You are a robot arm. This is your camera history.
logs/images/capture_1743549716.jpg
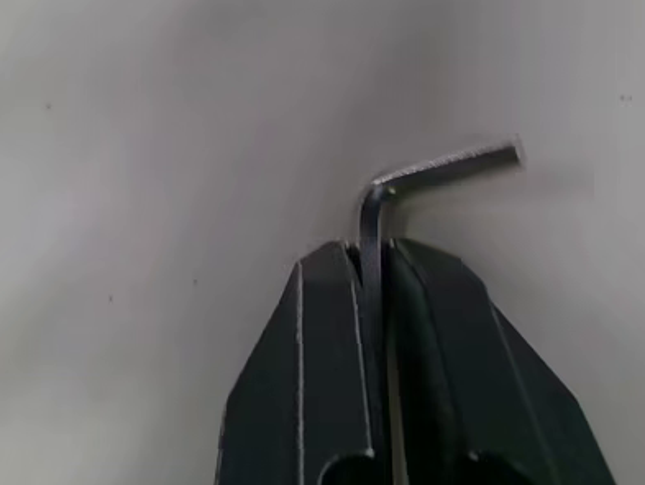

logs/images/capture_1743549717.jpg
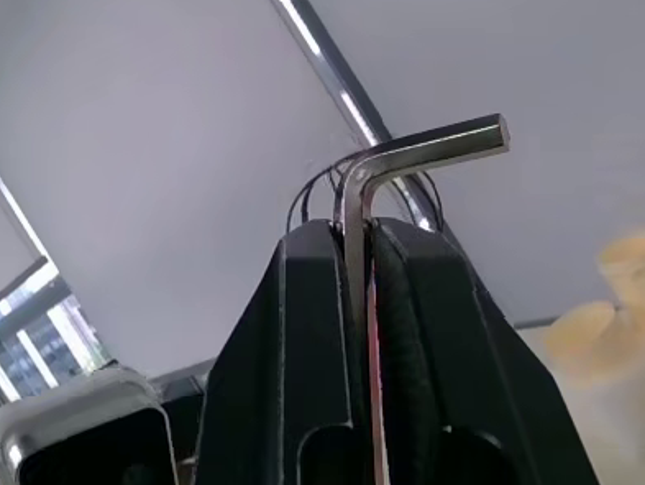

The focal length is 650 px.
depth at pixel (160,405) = 175 mm
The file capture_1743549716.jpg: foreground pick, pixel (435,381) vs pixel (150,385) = pixel (435,381)
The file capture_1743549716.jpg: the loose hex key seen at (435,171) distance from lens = 99 mm
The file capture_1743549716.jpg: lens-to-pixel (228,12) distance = 105 mm
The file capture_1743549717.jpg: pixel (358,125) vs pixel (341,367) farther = pixel (358,125)
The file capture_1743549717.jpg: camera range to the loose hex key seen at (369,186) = 92 mm
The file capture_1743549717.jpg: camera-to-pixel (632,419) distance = 479 mm
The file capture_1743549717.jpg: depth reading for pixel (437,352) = 66 mm
